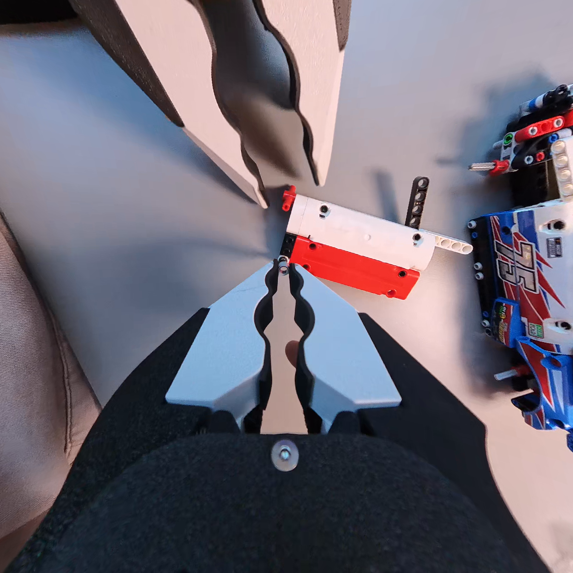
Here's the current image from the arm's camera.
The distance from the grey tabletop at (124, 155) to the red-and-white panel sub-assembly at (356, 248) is 16.2 cm.
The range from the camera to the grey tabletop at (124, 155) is 15.5 cm.
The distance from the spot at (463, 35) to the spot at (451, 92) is 3.3 cm.
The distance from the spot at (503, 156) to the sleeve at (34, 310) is 32.0 cm.
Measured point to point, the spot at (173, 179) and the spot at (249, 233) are 6.1 cm apart.
